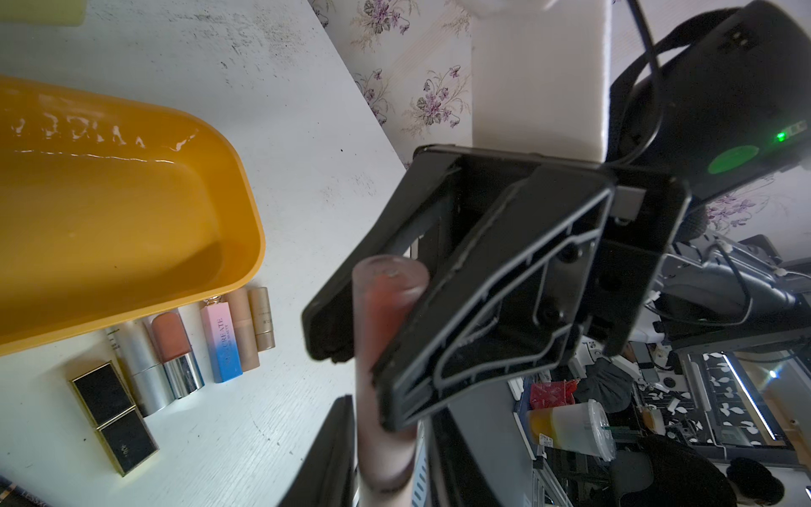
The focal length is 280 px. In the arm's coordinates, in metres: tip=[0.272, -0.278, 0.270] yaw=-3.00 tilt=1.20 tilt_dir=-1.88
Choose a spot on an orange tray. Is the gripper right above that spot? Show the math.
Orange tray: at (131, 229)
Spot straight below the gripper: (173, 420)
Gap right in the image ≈ -0.083 m
Gap up in the image ≈ 0.141 m
Image right, in the arm's axes = (cos(yaw), sin(yaw)) = (cos(-3.00), sin(-3.00)) = (-0.990, -0.141)
Image up, in the arm's axes = (-sin(yaw), cos(yaw)) = (0.141, -0.990)
Move = gap right × image right + gap up × image up = -0.083 × (-0.990, -0.141) + 0.141 × (0.141, -0.990) = (0.102, -0.128) m
Target = tip + move = (0.272, -0.278) + (0.102, -0.128) = (0.374, -0.406) m
Distance to move = √(0.102² + (-0.128)²) = 0.164 m
Lined up (within 0.02 m)? 0.164 ≥ 0.02, so no
